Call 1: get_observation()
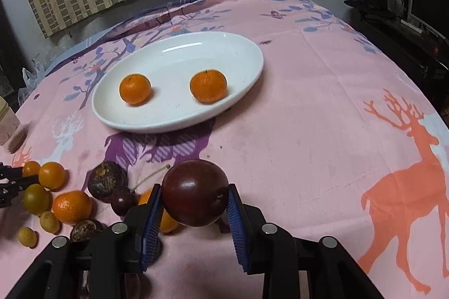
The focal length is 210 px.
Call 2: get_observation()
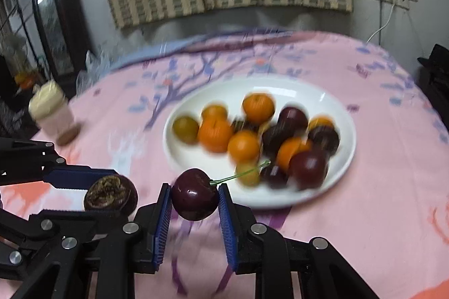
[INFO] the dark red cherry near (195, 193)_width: 1.0 inches
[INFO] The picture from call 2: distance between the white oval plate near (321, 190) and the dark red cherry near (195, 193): 5.0 inches
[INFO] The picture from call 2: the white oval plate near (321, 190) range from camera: 6.2 inches
